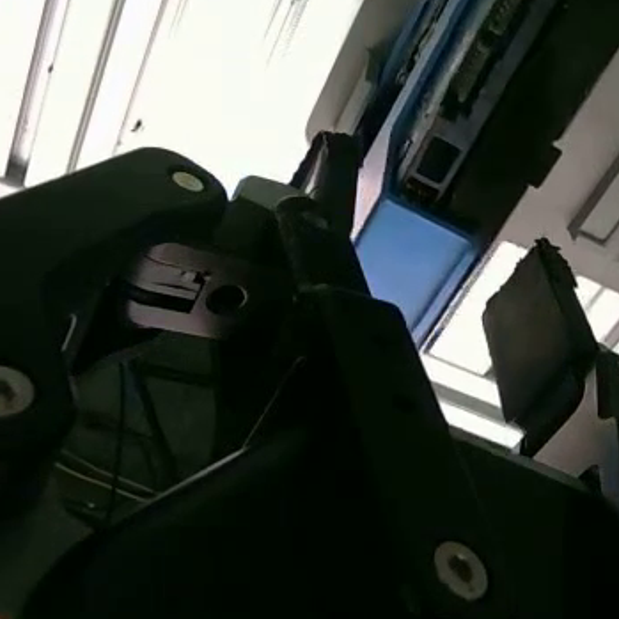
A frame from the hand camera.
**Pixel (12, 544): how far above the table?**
Its height is 23.7 cm.

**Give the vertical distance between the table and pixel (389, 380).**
Its height is 21.3 cm.

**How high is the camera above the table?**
It's 27.7 cm up.

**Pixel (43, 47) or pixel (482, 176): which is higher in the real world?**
Pixel (482, 176) is higher.

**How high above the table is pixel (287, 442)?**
It's 21.8 cm up.

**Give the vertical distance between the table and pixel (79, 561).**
Its height is 23.8 cm.

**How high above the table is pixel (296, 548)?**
It's 23.1 cm up.

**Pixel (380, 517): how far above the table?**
It's 23.2 cm up.

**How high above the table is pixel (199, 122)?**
It's 0.0 cm up.

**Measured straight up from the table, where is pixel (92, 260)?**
Its height is 20.5 cm.

